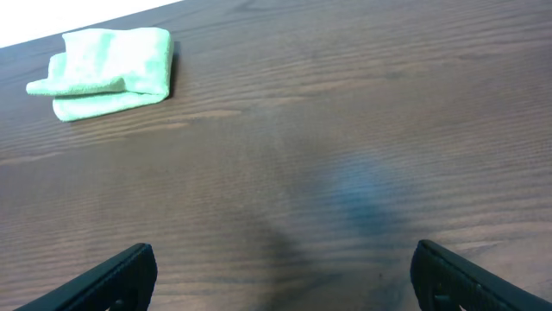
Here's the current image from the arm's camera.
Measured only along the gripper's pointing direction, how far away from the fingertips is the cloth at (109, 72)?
roughly 0.28 m

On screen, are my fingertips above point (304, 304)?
yes

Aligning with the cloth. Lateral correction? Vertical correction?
left: 0.21 m, up: 0.01 m

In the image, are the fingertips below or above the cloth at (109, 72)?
below

